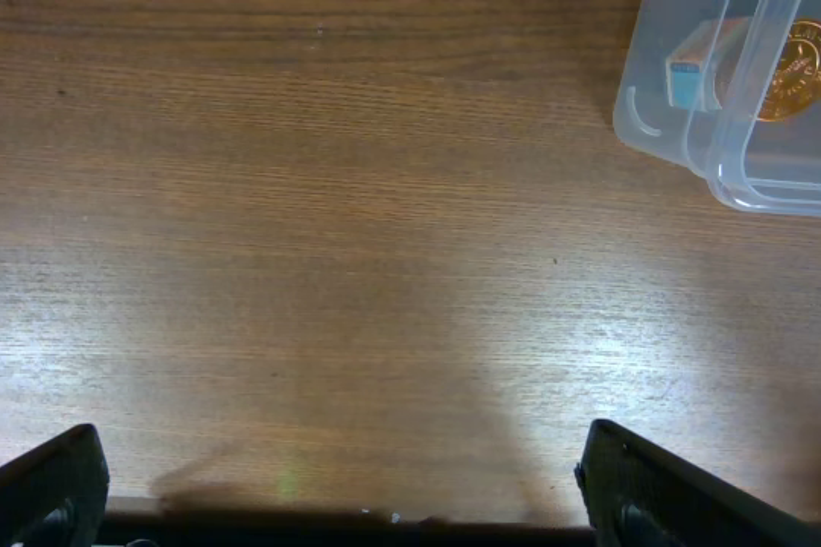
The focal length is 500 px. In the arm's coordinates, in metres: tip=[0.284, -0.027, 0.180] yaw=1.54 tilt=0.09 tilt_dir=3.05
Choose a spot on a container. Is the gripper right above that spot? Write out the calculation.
Container: pixel (709, 69)
Spot straight below the gripper: (345, 211)
Gap right in the picture ≈ 0.133 m
Gap up in the picture ≈ 0.074 m
Picture right, in the arm's axes = (cos(yaw), sin(yaw)) = (cos(1.54), sin(1.54)) = (0.031, 1.000)
Picture up, in the arm's axes = (-sin(yaw), cos(yaw)) = (-1.000, 0.031)
Move = gap right · picture right + gap up · picture up = 0.133 · (0.031, 1.000) + 0.074 · (-1.000, 0.031) = (-0.070, 0.135) m
New position = tip + move = (0.284, -0.027) + (-0.070, 0.135) = (0.214, 0.108) m
Length of the move = √((-0.070)² + 0.135²) = 0.152 m
Lined up (within 0.02 m)? 0.152 ≥ 0.02, so no
